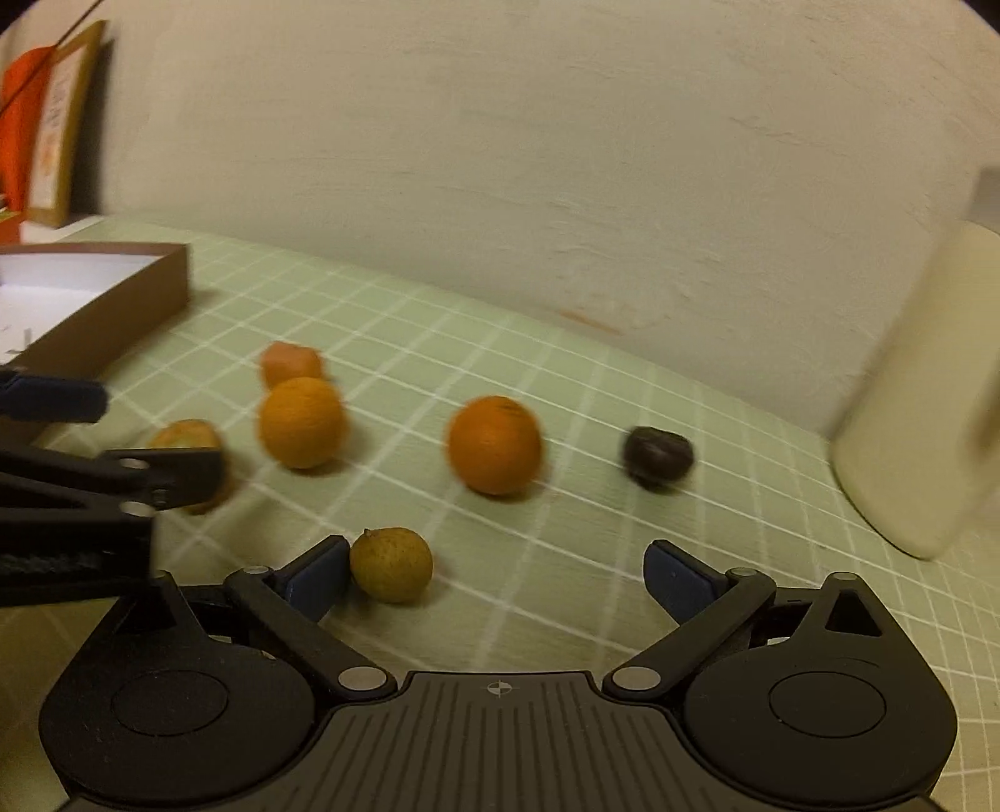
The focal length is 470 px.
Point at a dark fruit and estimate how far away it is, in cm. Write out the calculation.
Pixel: (657, 458)
Opposite edges: (622, 450), (690, 469)
Apparent span = sqrt((690 - 622)^2 + (469 - 450)^2) = 71 px
Physical span ≈ 3.5 cm
Distance from the camera = focal length * physical span / apparent span = 470 * 3.5 / 71 = 23.2 cm
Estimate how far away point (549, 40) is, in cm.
26.1
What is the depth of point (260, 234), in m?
0.426
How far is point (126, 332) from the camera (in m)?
0.219
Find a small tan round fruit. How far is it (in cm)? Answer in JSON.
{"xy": [185, 432], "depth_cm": 15.6}
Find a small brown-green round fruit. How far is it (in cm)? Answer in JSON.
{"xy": [390, 559], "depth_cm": 12.6}
